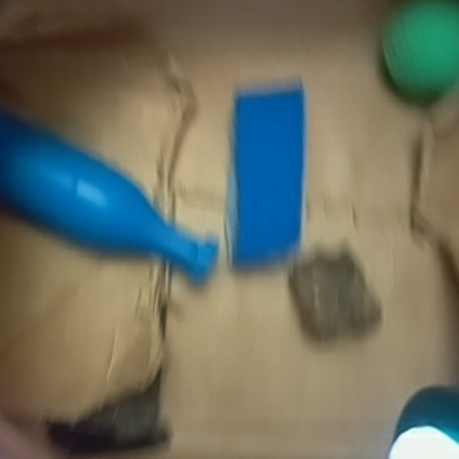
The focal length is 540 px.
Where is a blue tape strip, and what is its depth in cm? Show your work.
Pixel: (267, 171)
Opposite edges: (266, 88), (266, 264)
Apparent size = 264 − 88 = 176 px
Real size ≈ 7.1 cm
Distance = focal length × real size ÷ apparent size = 540 × 7.1 ÷ 176 = 21.8 cm
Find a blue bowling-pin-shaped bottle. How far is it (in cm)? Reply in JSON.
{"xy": [72, 196], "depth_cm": 20.1}
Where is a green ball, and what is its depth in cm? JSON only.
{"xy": [435, 44], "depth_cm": 20.5}
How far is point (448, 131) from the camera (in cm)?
22.9
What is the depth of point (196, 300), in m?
0.22
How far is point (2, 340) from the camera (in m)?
0.22
